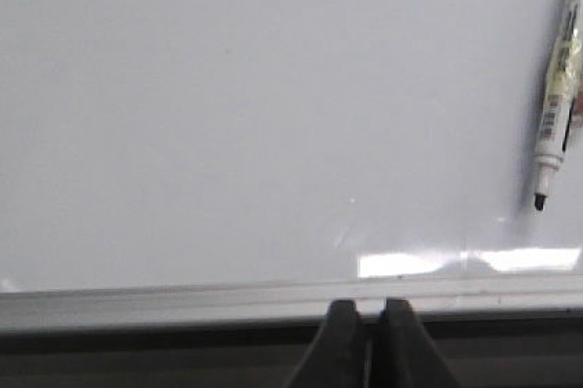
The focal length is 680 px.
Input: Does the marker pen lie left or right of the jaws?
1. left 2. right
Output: 2
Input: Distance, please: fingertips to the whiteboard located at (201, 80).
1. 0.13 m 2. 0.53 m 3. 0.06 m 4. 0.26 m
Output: 4
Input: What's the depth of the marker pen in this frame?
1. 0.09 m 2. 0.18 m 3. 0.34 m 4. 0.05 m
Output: 3
